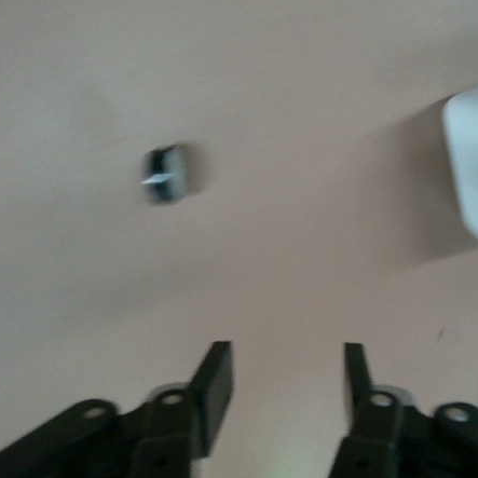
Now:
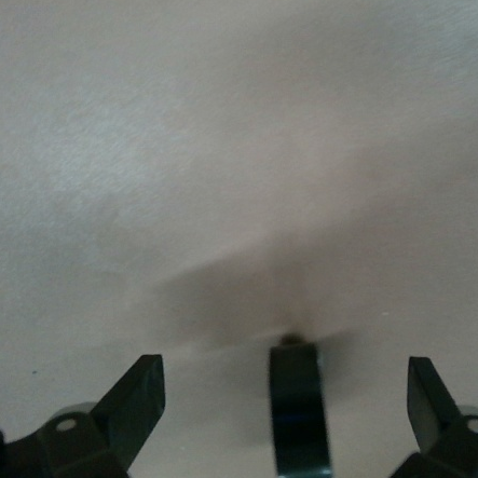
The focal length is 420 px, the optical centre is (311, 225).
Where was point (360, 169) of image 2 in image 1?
[193, 80]
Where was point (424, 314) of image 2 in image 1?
[225, 148]
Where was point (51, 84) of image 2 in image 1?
[68, 35]
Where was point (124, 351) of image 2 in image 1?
[95, 154]
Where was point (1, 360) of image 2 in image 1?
[43, 154]
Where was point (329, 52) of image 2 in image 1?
[178, 30]
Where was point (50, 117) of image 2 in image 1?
[68, 48]
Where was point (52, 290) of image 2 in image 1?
[65, 123]
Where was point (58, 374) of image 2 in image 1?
[66, 163]
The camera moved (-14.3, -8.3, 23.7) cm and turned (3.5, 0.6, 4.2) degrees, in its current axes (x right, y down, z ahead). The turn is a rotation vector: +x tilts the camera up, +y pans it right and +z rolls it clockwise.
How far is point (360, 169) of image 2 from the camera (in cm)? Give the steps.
Same point in image 1: (193, 80)
Lens distortion: small
Without the rotation = (193, 80) rotated by (-3.5, -0.6, -4.2) degrees = (181, 117)
Parallax in x = 181 - 360 = -179 px
Pixels from centre = 181 - 311 = -130 px
Depth = (focal length * move right - pixels from centre * move ahead) / parallax = (420 * (-14.3) - (-130) * 23.7) / (-179) = (-6006 - (-3081)) / (-179) = -2925 / (-179) = 16.3 cm
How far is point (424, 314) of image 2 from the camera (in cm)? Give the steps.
Same point in image 1: (225, 148)
Lens distortion: small
Without the rotation = (225, 148) rotated by (-3.5, -0.6, -4.2) degrees = (217, 181)
Parallax in x = 217 - 424 = -207 px
Pixels from centre = 217 - 311 = -94 px
Depth = (focal length * move right - pixels from centre * move ahead) / parallax = (420 * (-14.3) - (-94) * 23.7) / (-207) = (-6006 - (-2227.8)) / (-207) = -3778.2 / (-207) = 18.3 cm
